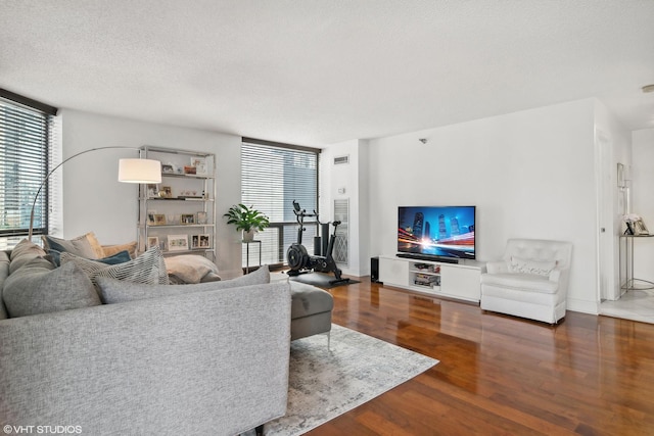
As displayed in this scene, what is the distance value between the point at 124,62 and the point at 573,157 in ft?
15.8

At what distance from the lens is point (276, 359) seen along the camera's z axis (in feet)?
5.98

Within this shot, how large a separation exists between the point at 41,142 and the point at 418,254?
17.0 feet

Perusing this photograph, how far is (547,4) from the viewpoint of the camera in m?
2.22

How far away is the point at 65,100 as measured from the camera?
4082mm

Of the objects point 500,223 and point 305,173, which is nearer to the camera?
point 500,223

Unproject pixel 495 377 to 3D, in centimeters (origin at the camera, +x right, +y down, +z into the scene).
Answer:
(120, 114, 254)

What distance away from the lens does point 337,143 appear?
267 inches

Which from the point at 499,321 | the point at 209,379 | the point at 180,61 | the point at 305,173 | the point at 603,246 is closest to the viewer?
the point at 209,379

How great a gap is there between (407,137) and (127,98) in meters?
4.07

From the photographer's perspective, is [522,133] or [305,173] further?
[305,173]

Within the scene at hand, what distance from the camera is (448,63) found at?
3094 mm

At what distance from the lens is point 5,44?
2.71m

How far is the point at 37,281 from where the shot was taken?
4.59 ft

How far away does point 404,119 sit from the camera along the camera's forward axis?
5.03 meters

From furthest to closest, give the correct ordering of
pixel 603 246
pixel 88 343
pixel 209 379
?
pixel 603 246 > pixel 209 379 > pixel 88 343

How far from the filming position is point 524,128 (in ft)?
15.1

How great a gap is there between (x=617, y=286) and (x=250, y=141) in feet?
19.2

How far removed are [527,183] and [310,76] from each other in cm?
312

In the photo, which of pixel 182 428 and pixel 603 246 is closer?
pixel 182 428

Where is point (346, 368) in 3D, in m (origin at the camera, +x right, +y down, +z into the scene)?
(0.15, 1.13, 2.69)

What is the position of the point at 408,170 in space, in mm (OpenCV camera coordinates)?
(1350, -798, 5926)

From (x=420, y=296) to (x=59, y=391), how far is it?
438 cm
